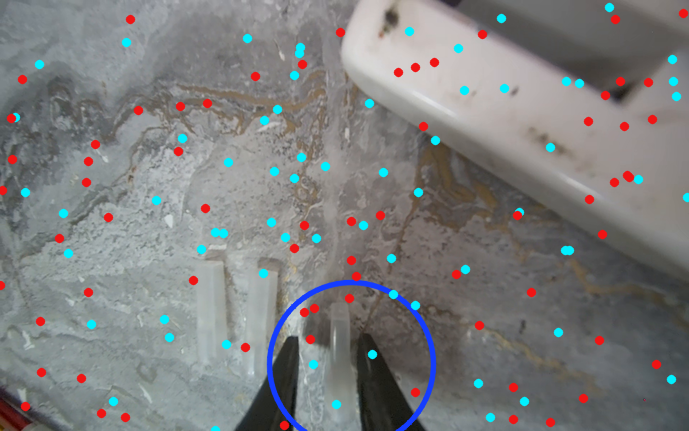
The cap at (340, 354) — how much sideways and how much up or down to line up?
Right: 0.003 m, down: 0.010 m.
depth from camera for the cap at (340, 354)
0.104 m.
